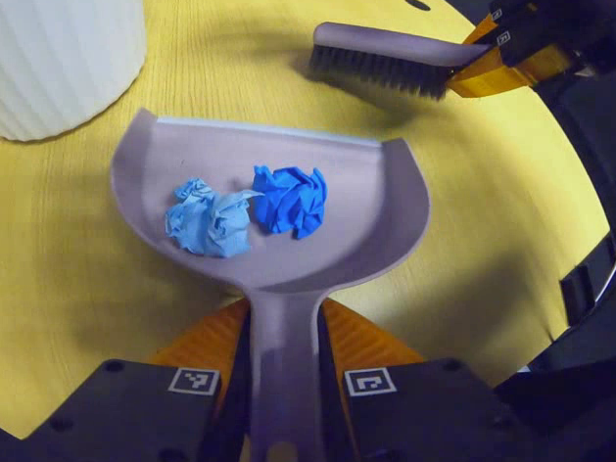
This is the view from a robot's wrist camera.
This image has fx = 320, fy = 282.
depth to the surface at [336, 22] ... 32.6 cm
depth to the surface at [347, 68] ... 25.8 cm
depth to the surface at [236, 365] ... 9.7 cm
